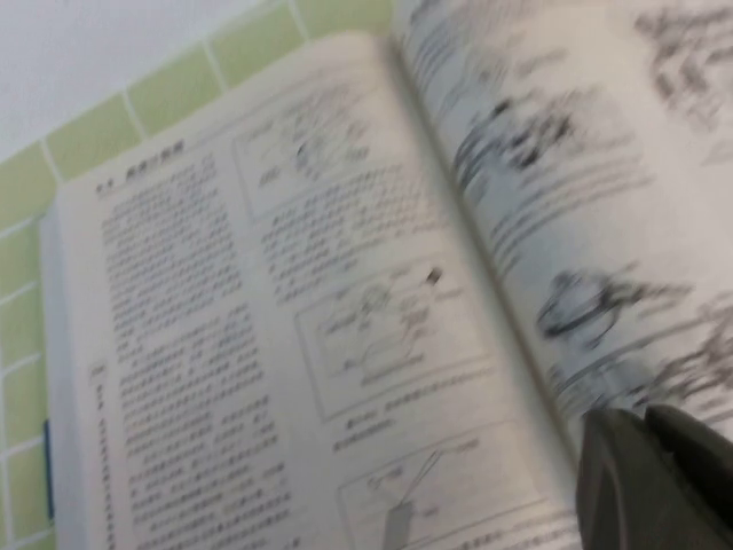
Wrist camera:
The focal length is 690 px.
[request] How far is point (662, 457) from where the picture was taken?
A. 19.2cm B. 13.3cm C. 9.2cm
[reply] C
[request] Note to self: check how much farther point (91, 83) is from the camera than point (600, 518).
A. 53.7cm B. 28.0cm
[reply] B
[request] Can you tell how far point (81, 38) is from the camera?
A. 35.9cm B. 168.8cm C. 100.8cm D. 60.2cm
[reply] A
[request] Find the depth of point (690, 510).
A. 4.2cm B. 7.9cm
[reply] B
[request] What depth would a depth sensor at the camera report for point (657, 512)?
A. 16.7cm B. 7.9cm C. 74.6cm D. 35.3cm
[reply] B
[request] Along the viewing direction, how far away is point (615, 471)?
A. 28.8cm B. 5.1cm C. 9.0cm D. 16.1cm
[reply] C
